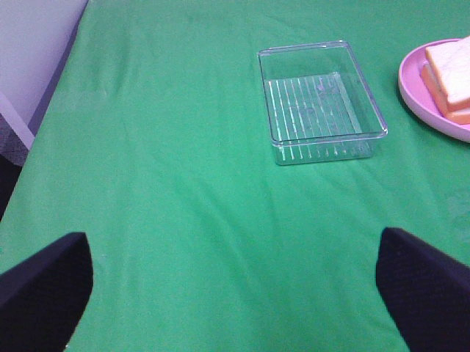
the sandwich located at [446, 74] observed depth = 496 mm.
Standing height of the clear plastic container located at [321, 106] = 42 mm.
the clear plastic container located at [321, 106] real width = 139 mm.
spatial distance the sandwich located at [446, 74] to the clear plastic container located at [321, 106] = 169 mm.
